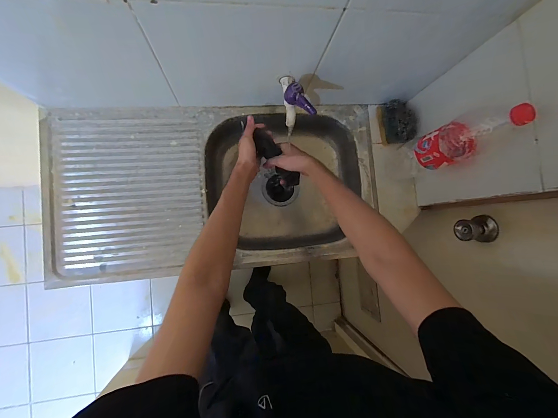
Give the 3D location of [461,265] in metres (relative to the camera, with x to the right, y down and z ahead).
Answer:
(0.520, 0.161, 0.726)

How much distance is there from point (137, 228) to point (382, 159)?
64.6cm

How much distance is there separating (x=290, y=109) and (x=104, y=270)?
1.801ft

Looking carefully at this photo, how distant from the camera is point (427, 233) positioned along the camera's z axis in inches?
30.84

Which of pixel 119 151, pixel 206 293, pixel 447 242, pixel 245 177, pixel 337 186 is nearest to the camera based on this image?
pixel 206 293

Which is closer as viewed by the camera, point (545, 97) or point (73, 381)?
point (545, 97)

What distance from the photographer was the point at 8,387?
1326 mm

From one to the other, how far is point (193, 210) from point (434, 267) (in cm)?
73.2

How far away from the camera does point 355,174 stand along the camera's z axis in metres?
0.72

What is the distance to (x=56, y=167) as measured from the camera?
0.58 metres

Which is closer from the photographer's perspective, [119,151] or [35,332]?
[119,151]

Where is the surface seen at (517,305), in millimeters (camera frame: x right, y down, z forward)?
(606, 245, 649)

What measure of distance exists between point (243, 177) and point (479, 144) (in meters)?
0.49

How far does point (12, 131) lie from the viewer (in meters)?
1.34

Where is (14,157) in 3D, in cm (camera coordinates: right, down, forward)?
(-141.8, -27.7, 136.7)

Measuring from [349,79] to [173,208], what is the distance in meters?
0.52

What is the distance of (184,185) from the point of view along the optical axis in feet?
2.04

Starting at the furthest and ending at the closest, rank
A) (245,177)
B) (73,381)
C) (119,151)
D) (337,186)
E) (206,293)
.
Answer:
(73,381) → (119,151) → (245,177) → (337,186) → (206,293)

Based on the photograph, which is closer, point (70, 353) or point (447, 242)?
point (447, 242)

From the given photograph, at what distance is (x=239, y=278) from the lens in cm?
142.6

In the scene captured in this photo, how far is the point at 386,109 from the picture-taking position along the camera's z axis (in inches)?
26.92

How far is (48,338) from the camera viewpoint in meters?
1.35

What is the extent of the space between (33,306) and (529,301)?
2075mm
